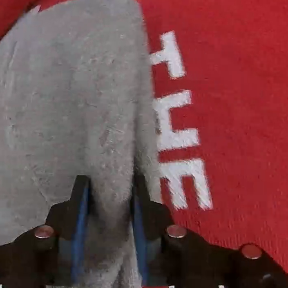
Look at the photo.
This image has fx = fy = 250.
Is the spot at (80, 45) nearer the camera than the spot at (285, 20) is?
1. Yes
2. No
2. No
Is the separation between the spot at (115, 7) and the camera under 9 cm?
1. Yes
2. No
2. No
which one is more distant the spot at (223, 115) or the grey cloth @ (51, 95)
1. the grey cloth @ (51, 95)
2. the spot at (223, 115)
1. the grey cloth @ (51, 95)
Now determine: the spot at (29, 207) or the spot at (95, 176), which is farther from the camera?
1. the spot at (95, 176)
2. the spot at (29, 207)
2. the spot at (29, 207)
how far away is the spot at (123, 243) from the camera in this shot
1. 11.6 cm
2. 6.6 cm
1. 11.6 cm
